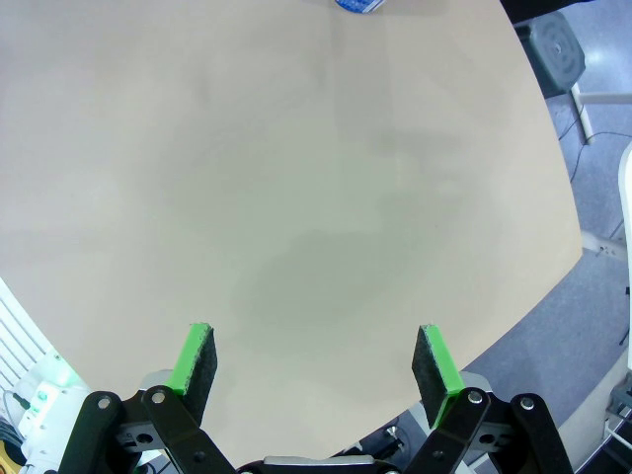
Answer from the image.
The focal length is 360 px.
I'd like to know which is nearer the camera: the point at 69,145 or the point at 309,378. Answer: the point at 69,145
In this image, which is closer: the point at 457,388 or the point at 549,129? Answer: the point at 457,388
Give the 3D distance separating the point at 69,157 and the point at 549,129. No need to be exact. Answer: ~50 centimeters
